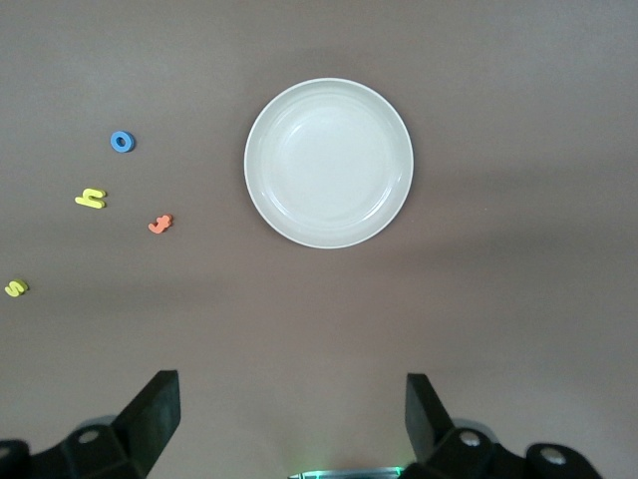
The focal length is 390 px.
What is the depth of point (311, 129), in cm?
45.6
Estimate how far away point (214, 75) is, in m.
0.443
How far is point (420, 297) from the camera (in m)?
0.529
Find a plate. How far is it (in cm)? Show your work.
Location: (329, 159)
Edge pixels: (244, 163), (413, 163)
Span in the image = 413 - 244 = 169 px
Actual span ≈ 19.7 cm
Distance from the camera = focal length * actual span / span in the image = 390 * 19.7 / 169 = 45.5 cm
